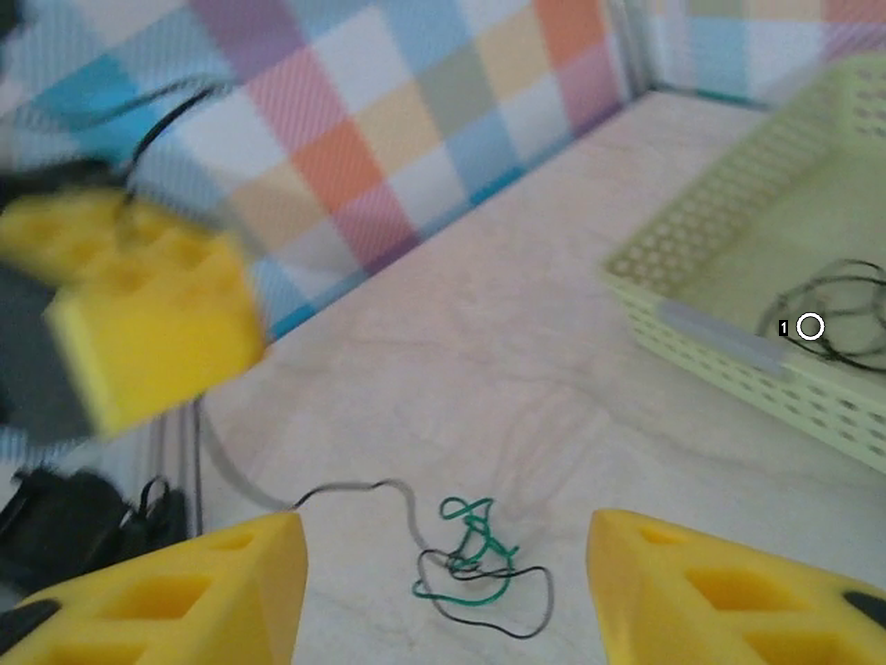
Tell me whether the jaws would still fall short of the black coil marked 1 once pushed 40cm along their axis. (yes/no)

no

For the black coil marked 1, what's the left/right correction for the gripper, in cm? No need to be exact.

Measured sideways from the fingers, the position of the black coil marked 1 is 25cm to the right.

